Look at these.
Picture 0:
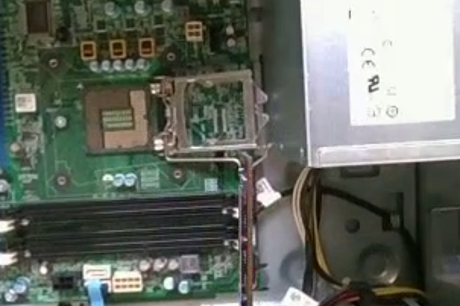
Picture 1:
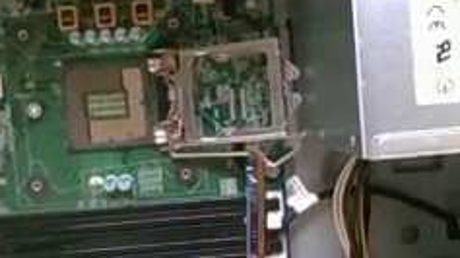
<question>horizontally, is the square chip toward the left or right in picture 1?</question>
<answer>Left</answer>
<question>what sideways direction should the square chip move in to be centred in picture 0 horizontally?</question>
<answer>Right</answer>
